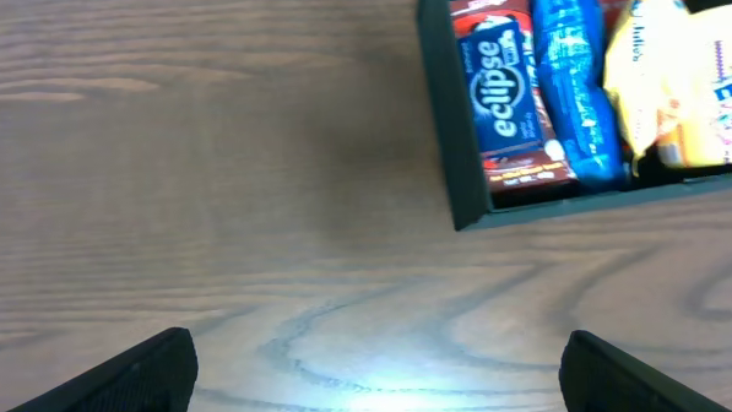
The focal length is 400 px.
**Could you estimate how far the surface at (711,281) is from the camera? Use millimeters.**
285

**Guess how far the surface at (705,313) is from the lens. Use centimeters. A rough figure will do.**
28

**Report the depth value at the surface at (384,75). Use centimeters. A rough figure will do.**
32

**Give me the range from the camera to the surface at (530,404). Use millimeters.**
274

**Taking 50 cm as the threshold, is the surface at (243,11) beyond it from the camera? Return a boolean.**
false

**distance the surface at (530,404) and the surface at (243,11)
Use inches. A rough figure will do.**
15

